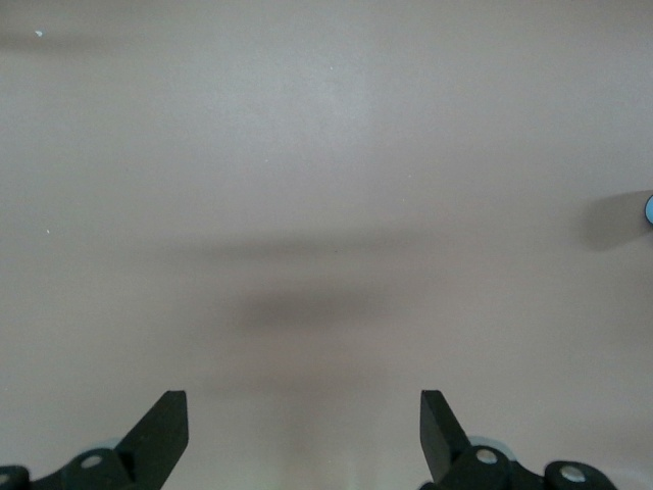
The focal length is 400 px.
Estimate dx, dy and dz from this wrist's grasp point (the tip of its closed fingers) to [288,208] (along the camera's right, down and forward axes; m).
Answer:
(-0.047, -0.118, 0.384)

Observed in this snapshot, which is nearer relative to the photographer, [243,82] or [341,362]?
[243,82]

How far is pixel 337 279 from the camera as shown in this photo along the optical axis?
1.903 feet

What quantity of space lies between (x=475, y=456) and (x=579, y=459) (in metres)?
0.787

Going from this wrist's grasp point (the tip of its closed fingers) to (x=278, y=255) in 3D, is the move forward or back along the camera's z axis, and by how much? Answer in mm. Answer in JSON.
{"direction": "forward", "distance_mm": 401}

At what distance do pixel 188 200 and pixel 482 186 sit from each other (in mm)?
408

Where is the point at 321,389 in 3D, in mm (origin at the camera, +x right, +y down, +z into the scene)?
(-12, 222, 627)

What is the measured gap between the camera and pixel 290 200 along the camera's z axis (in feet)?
1.787

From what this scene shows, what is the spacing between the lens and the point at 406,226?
565 mm

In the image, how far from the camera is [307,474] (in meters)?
0.670

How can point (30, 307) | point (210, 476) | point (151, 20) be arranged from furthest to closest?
point (210, 476) → point (30, 307) → point (151, 20)

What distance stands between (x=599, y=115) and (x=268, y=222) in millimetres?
479

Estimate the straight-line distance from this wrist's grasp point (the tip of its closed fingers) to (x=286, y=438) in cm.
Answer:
54.8

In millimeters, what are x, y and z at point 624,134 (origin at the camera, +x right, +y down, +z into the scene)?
(413, -161, 548)

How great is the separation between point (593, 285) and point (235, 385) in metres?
0.578

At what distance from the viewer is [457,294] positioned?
0.598 meters

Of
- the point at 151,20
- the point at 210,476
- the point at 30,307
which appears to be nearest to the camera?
the point at 151,20

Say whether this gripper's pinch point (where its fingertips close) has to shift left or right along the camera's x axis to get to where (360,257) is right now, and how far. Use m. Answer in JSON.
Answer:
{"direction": "right", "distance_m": 0.055}

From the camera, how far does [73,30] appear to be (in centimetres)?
47.3

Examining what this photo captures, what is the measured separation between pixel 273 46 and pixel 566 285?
1.790ft

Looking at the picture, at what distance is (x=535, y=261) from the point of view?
0.591 metres

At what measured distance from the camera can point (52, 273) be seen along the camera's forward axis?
55.1 cm

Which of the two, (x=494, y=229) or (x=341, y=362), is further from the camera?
(x=341, y=362)

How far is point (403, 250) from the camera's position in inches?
22.62

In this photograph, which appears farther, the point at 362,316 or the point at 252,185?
the point at 362,316

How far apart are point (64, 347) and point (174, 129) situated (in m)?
0.364

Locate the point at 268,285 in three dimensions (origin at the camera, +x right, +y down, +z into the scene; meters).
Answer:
(-0.088, 0.052, 0.576)
